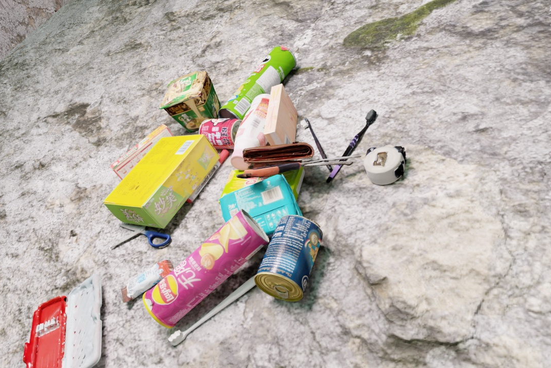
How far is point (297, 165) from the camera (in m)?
0.81
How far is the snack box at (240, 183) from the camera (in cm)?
88.7
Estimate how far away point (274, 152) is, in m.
0.83
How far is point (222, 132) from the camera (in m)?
1.00
